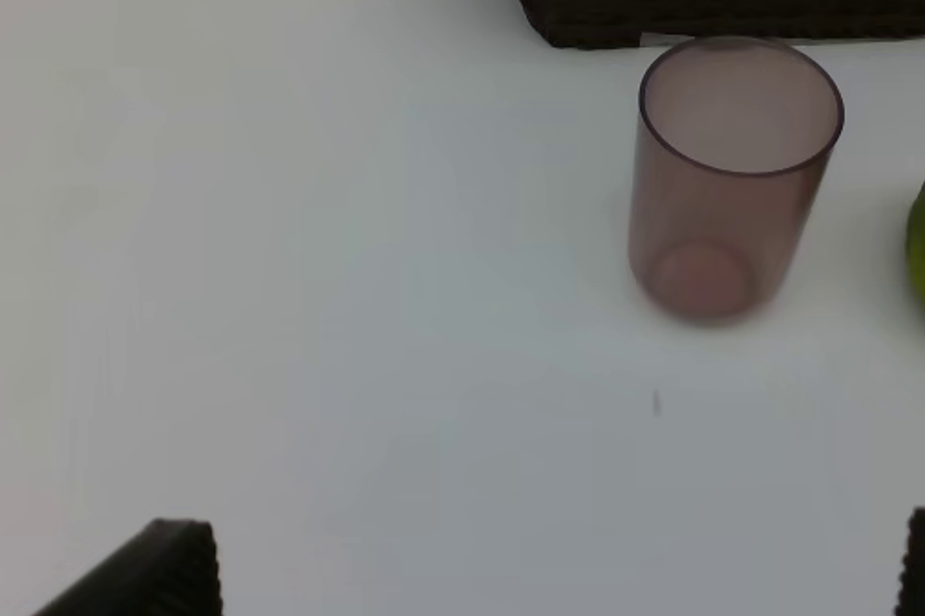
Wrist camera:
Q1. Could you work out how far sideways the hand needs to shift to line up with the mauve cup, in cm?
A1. 6.4 to the right

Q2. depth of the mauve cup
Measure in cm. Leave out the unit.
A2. 35.8

